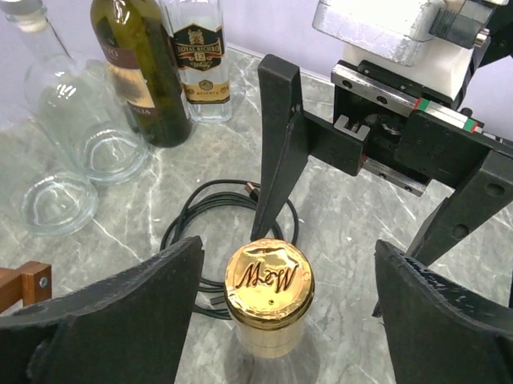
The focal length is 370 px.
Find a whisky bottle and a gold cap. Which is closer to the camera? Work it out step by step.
Whisky bottle: at (193, 16), depth ≈ 41.2 cm
Gold cap: at (268, 278), depth ≈ 11.3 cm
Depths: 11.3 < 41.2
Answer: gold cap
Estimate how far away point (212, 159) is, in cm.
52.5
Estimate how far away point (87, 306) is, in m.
0.078
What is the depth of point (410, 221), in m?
0.498
